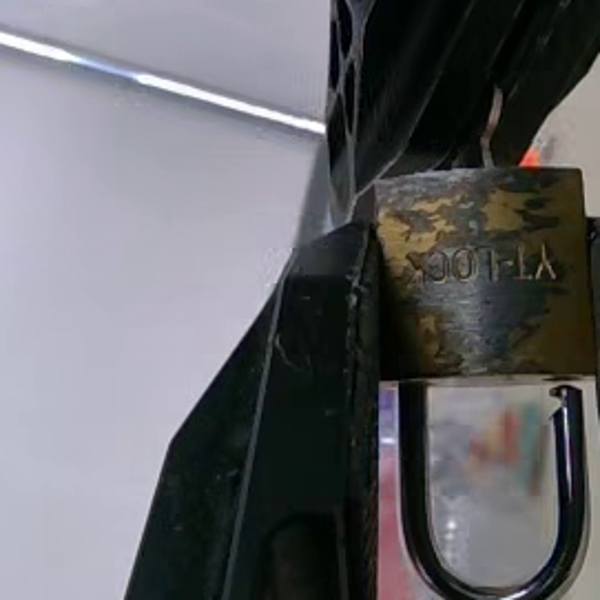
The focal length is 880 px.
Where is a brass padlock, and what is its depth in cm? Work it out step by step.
Pixel: (481, 275)
Edge pixels: (479, 168), (489, 374)
Size in the image = √((489 − 479)² + (374 − 168)²) = 206 px
Actual size ≈ 2.3 cm
Distance from the camera = focal length × actual size / size in the image = 880 × 2.3 / 206 = 9.8 cm
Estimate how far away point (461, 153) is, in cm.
11.5
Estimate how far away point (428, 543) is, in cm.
10.4
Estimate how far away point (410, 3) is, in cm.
10.5
